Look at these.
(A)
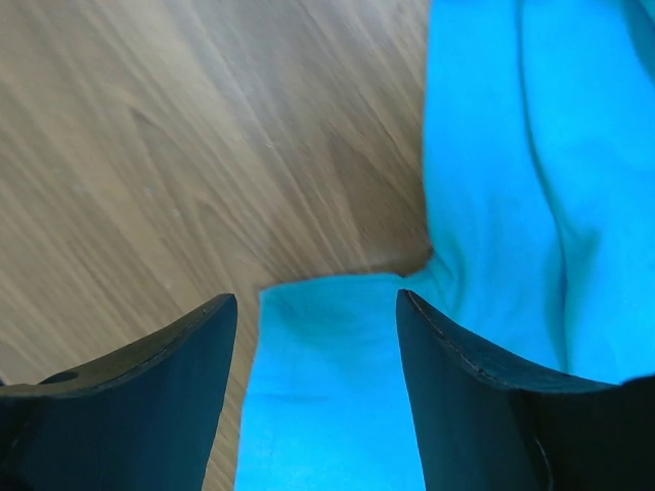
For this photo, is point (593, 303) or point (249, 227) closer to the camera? point (593, 303)
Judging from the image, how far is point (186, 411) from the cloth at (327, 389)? roughly 11.2 centimetres
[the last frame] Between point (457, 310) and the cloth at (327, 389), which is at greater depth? the cloth at (327, 389)
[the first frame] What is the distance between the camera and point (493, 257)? roughly 15.6 centimetres
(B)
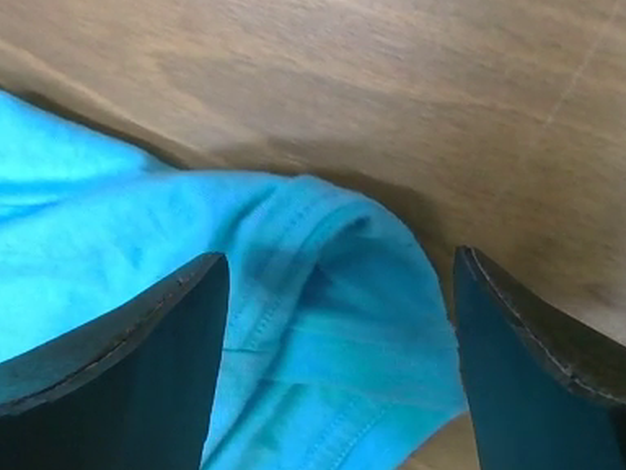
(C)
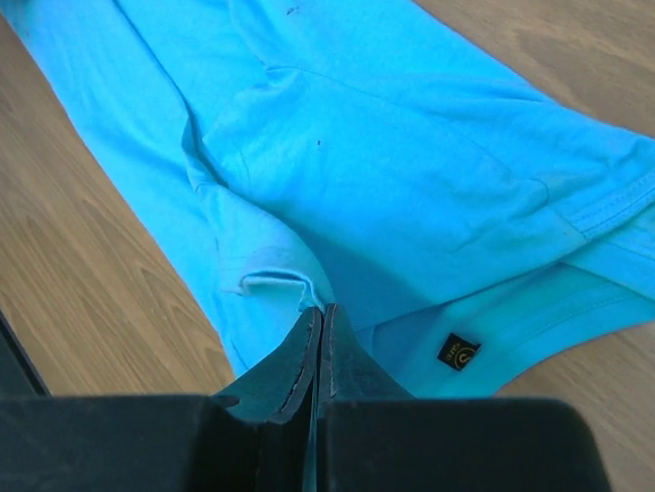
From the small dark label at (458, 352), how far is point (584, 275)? roughly 7.2 centimetres
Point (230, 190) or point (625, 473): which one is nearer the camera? point (625, 473)
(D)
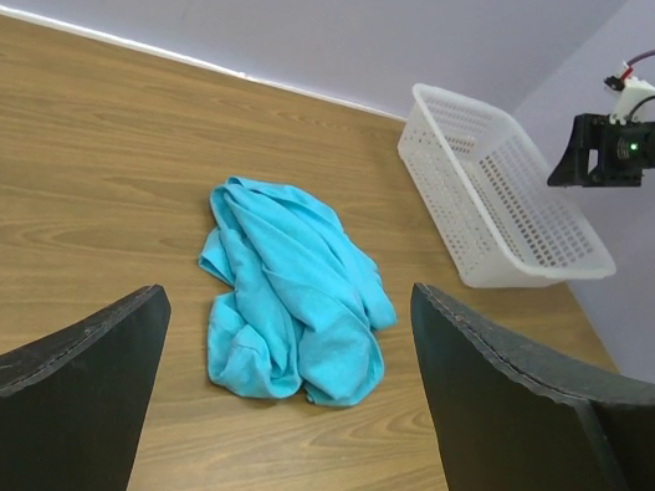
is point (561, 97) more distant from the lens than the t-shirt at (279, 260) yes
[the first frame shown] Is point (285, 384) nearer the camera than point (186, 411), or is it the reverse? point (186, 411)
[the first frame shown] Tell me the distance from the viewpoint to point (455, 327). roughly 10.5 centimetres
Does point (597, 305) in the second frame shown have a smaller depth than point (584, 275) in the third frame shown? yes
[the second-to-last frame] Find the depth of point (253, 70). roughly 30.7 centimetres
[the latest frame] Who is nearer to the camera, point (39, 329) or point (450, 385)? point (450, 385)
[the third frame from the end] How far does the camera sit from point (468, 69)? roughly 15.3 centimetres
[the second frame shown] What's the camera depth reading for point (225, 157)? roughly 18.6 centimetres
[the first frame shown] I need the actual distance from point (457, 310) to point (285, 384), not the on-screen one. roughly 9.4 centimetres
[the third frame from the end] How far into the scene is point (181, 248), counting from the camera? roughly 18.1 centimetres
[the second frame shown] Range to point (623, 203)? roughly 15.0 centimetres
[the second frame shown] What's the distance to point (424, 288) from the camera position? roughly 16.6 centimetres
